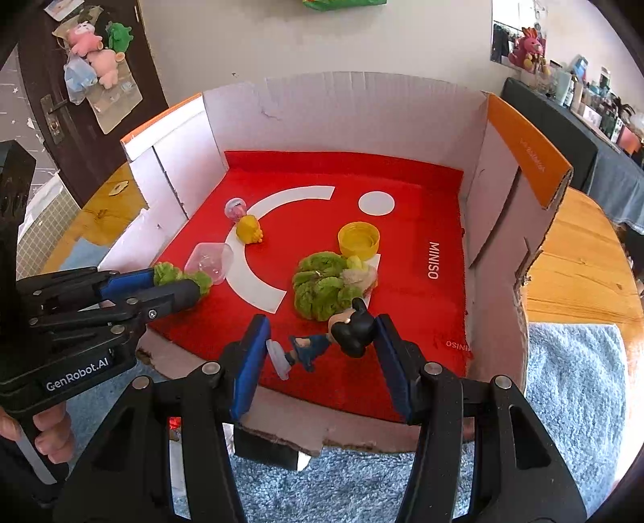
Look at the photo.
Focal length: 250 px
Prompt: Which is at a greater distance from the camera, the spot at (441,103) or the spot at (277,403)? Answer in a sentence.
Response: In this photo, of the spot at (441,103) and the spot at (277,403), the more distant one is the spot at (441,103).

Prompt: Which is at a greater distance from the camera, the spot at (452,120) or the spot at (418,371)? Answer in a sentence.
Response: In this photo, of the spot at (452,120) and the spot at (418,371), the more distant one is the spot at (452,120).

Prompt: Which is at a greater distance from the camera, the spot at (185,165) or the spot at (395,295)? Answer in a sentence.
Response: In this photo, of the spot at (185,165) and the spot at (395,295), the more distant one is the spot at (185,165).

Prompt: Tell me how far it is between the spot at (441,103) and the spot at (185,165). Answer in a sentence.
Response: The distance separating the spot at (441,103) and the spot at (185,165) is roughly 24.4 cm.

